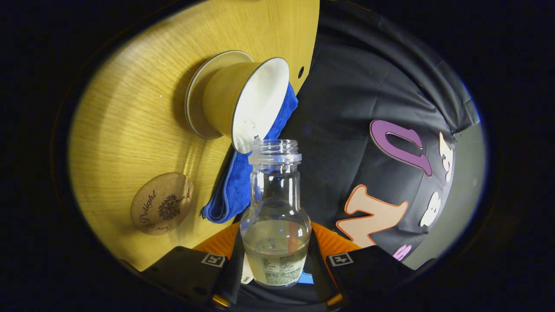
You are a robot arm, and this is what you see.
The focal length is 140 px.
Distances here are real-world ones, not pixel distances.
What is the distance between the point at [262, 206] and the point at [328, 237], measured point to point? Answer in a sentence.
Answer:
From the point at [262, 206] to the point at [328, 237] it is 2.5 inches.
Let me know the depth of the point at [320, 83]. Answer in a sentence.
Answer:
The camera is separated from the point at [320, 83] by 18.9 inches.
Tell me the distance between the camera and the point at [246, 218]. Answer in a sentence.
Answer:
The depth of the point at [246, 218] is 4.0 inches.
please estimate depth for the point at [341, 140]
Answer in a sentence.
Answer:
The point at [341, 140] has a depth from the camera of 18.6 inches.
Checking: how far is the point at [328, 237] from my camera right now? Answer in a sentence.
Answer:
The camera sees the point at [328, 237] at a depth of 3.7 inches.
